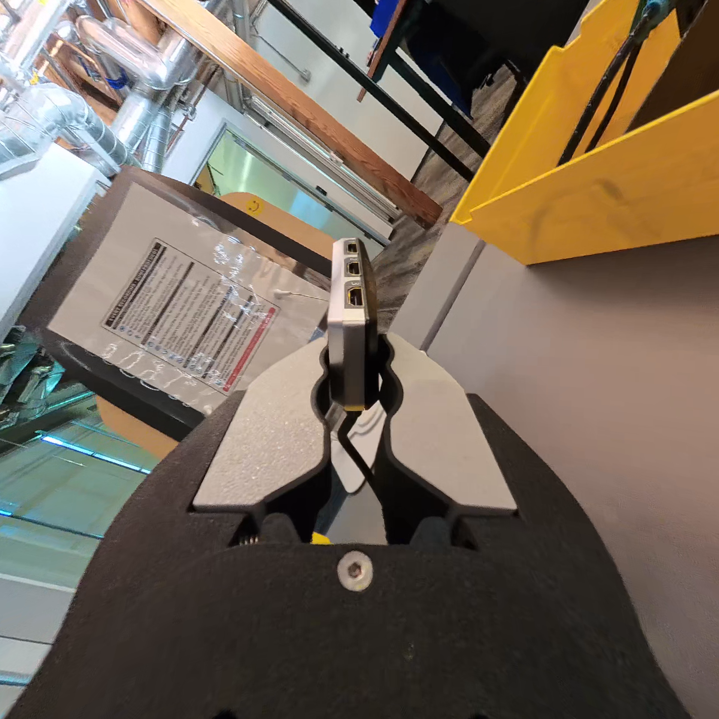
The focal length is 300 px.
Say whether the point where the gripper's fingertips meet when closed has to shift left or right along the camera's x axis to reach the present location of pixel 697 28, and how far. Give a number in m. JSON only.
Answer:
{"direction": "right", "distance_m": 0.215}

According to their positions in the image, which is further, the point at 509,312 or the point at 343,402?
the point at 509,312

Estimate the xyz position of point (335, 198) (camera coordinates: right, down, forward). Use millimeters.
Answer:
(-315, -2099, 3928)

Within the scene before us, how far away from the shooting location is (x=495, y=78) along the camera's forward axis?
3675mm

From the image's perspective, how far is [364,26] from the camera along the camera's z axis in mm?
4306

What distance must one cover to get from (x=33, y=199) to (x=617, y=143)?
3158 millimetres

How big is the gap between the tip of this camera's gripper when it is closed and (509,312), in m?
0.248

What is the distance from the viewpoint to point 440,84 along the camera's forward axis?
92.87 inches

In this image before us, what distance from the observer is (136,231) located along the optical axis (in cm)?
37.0

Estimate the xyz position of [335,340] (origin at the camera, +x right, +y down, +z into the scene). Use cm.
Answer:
(-0.8, -0.6, 10.2)

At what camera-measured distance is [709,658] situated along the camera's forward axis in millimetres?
123

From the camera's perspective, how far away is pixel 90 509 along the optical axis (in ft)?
11.797

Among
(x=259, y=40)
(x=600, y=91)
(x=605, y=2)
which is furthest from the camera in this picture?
(x=259, y=40)

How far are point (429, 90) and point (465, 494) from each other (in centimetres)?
268.0

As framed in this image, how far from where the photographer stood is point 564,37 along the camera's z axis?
0.915 meters

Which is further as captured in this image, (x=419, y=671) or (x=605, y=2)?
(x=605, y=2)

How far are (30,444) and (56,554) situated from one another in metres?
2.501

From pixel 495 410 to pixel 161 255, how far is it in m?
0.419

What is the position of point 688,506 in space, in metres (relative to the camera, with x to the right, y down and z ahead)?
(0.161, 0.072, 0.148)

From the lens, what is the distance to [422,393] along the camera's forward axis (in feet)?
0.308

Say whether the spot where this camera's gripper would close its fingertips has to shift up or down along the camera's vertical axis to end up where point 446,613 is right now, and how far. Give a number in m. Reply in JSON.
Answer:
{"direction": "down", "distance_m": 0.046}

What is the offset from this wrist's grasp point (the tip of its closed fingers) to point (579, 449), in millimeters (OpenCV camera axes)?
(148, 69, 58)

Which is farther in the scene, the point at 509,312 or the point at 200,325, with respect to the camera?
the point at 200,325

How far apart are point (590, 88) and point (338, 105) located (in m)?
5.359

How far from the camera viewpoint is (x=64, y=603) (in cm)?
224.1

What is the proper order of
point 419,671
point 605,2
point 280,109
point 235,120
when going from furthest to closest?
point 235,120 → point 280,109 → point 605,2 → point 419,671

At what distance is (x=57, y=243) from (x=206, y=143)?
211.3 cm
